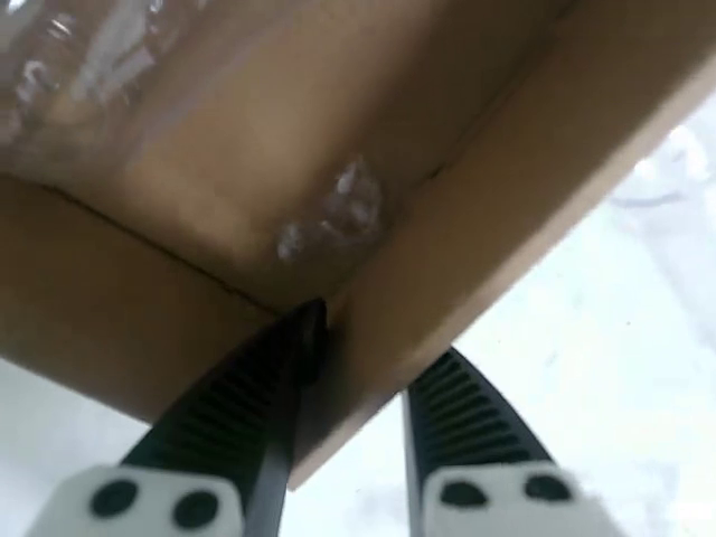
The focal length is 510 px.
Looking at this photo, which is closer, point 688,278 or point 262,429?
point 262,429

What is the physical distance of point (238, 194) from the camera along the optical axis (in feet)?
0.434

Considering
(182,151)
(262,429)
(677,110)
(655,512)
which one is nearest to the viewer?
(677,110)

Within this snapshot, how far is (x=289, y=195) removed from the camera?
132 millimetres

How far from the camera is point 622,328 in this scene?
0.142 m

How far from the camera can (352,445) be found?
0.572 ft

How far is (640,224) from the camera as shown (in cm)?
12.6

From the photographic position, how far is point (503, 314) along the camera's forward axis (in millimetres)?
143

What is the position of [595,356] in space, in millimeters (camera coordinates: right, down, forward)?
(70, 28, 148)

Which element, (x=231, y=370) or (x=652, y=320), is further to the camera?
(x=652, y=320)

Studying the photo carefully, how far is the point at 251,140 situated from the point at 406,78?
0.040 metres

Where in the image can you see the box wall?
(492,256)

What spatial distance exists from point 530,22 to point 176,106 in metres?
0.082

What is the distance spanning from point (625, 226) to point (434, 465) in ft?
0.264

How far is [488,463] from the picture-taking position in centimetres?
8.4

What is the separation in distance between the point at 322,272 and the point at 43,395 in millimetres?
111

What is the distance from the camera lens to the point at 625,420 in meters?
0.159

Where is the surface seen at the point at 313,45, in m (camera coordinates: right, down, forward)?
(-0.009, -0.049, 0.115)
